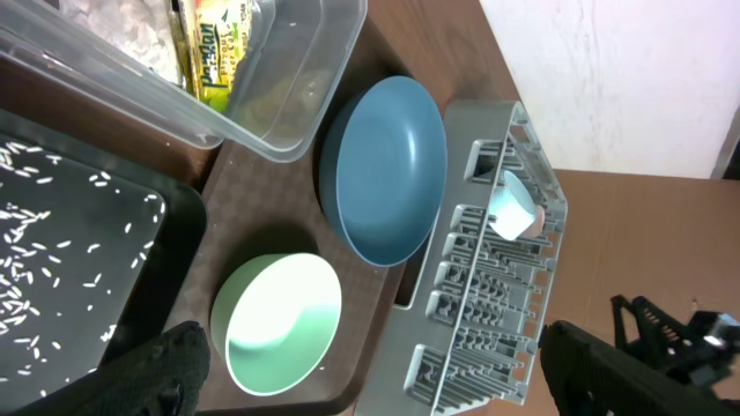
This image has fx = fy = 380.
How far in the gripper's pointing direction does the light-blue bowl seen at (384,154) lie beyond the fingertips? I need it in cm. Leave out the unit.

36.0

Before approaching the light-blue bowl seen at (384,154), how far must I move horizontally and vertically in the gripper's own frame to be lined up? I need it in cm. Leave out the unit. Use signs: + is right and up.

[1.4, -6.6]

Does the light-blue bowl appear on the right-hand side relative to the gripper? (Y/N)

Y

